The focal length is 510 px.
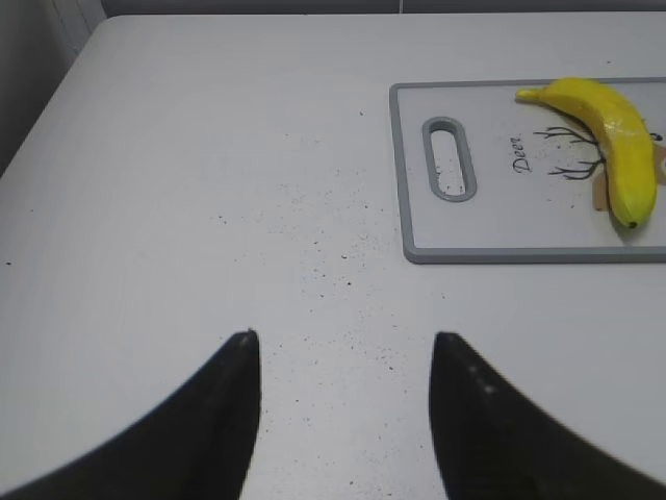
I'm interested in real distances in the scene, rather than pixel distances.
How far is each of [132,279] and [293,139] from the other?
0.662ft

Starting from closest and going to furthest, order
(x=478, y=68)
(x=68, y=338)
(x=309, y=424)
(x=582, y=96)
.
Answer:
(x=309, y=424)
(x=68, y=338)
(x=582, y=96)
(x=478, y=68)

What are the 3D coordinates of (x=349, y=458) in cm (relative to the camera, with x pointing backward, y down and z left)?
(-31.6, 13.8, -0.8)

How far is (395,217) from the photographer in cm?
43.7

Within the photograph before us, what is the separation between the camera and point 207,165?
483 mm

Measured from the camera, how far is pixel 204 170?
0.479 m

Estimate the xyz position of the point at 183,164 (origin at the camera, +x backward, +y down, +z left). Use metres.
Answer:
(-0.484, -0.066, 0.145)

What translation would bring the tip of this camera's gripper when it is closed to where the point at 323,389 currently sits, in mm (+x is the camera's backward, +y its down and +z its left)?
(-224, 72, 11)

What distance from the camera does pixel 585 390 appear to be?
339mm

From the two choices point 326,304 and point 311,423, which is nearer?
point 311,423

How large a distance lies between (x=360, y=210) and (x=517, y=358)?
17.3 cm

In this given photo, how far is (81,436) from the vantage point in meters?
0.329

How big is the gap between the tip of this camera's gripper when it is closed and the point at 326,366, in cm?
24.2

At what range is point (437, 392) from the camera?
112 mm

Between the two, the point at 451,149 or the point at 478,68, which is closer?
the point at 451,149

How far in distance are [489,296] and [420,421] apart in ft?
0.363

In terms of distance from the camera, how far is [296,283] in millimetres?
397

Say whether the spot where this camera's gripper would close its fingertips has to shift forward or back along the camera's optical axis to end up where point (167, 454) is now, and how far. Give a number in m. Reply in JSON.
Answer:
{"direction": "back", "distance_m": 0.050}

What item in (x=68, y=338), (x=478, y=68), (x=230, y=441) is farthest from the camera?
(x=478, y=68)

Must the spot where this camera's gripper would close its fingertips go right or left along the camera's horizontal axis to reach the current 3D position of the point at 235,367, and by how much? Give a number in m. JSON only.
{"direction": "left", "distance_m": 0.021}

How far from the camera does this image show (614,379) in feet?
1.125

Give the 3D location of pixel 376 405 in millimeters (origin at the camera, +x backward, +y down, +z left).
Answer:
(-336, 112, -26)

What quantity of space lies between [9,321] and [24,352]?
1.29 inches

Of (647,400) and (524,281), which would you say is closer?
(647,400)

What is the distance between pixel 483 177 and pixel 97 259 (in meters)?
0.334

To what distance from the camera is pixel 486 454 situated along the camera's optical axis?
8.3cm

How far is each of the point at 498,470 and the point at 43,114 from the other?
1.935ft
